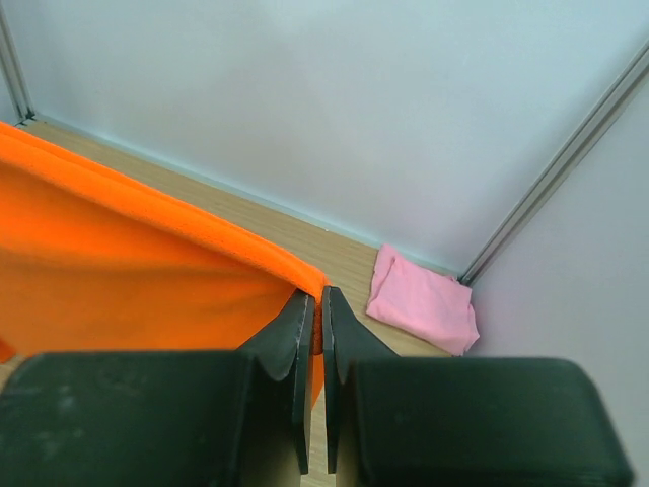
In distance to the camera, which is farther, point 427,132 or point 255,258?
point 427,132

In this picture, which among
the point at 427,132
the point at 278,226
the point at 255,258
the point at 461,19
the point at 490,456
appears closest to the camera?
the point at 490,456

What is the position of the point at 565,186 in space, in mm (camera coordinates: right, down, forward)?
(435, -103, 716)

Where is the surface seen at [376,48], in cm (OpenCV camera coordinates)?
(9.0, -34.5, 69.9)

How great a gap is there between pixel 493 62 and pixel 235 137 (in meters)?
0.545

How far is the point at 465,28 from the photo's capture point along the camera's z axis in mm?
644

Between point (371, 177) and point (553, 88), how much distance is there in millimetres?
372

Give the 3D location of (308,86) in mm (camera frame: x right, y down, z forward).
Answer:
(-34, -306, 777)

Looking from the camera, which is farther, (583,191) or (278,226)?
(278,226)

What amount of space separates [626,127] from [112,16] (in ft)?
3.124

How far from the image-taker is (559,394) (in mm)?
33

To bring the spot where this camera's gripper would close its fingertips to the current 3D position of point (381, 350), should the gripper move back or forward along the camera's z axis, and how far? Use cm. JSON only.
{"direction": "back", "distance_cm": 6.3}

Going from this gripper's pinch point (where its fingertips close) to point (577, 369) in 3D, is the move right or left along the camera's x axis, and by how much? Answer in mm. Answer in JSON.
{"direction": "right", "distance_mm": 25}

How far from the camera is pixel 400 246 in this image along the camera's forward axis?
98.5 centimetres

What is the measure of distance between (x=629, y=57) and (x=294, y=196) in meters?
0.676

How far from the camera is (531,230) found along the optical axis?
0.771 m

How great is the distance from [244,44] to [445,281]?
25.61 inches

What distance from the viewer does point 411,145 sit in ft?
2.640

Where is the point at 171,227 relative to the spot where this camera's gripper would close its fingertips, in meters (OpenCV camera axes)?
(-0.047, -0.023, -0.022)

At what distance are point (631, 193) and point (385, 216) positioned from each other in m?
0.486

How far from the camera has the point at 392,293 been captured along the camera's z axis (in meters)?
0.832

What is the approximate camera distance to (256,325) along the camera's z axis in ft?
0.525

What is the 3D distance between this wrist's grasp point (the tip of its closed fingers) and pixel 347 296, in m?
0.701

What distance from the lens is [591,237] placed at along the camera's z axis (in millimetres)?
588

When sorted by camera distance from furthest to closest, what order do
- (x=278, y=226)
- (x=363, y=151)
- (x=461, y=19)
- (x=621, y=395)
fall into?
1. (x=278, y=226)
2. (x=363, y=151)
3. (x=461, y=19)
4. (x=621, y=395)

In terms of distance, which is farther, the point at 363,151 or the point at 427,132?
the point at 363,151

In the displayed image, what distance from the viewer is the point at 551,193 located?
0.756 meters
